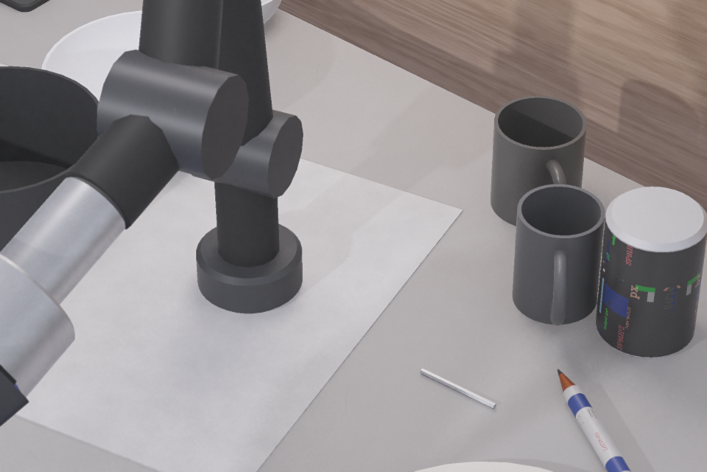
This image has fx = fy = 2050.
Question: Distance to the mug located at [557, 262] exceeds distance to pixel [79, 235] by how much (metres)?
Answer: 0.36

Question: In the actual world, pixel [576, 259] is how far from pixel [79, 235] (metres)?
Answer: 0.49

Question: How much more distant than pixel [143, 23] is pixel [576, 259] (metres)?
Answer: 0.31

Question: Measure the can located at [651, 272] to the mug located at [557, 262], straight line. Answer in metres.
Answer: 0.07

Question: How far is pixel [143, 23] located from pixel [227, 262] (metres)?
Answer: 0.38

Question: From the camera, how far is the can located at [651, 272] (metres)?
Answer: 1.46

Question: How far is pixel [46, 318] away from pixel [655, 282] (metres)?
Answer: 0.53

